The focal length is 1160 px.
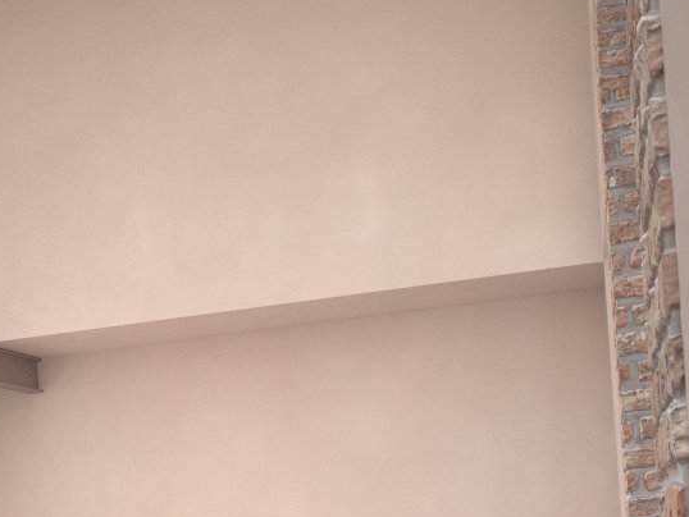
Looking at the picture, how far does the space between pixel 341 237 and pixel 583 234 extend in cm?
117

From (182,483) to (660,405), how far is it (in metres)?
5.54

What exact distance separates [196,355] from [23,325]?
1.02 meters

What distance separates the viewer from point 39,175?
648 cm

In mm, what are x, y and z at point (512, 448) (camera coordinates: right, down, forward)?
(919, 1015, 6318)

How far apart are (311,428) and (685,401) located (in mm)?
5470

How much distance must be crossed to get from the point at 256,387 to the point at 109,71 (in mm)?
1852

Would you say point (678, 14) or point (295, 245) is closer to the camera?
point (678, 14)

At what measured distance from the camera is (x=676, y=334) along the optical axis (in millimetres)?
1201

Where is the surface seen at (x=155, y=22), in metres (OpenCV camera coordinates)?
(-0.99, -1.19, 6.50)

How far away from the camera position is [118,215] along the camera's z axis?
249 inches

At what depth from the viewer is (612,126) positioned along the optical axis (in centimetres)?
349

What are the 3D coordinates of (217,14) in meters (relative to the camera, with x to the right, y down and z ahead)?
(-0.66, -1.21, 6.43)

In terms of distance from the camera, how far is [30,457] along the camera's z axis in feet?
22.7

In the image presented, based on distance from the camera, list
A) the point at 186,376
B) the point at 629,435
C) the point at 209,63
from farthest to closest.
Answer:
the point at 186,376 → the point at 209,63 → the point at 629,435

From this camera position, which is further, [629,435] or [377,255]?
[377,255]

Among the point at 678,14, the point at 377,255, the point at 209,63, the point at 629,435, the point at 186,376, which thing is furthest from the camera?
the point at 186,376

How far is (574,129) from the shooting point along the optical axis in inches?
232

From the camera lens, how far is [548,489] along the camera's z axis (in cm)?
623

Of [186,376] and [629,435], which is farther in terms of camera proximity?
[186,376]

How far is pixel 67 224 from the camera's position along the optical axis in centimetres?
639

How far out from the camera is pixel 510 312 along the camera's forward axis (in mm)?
6474

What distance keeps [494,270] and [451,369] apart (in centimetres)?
84
